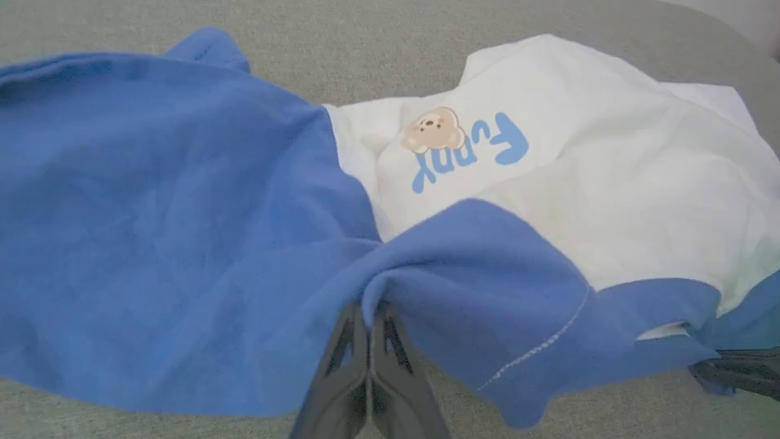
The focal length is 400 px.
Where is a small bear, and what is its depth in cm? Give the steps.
Position in the image: (433, 130)
Edge pixels: (404, 134), (458, 125)
Apparent size = √((458 − 404)² + (134 − 125)²) = 55 px
Actual size ≈ 2.5 cm
Distance = focal length × actual size ÷ apparent size = 400 × 2.5 ÷ 55 = 18.2 cm
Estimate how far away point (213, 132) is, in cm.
16.0
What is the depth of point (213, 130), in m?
0.160
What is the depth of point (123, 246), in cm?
15.1
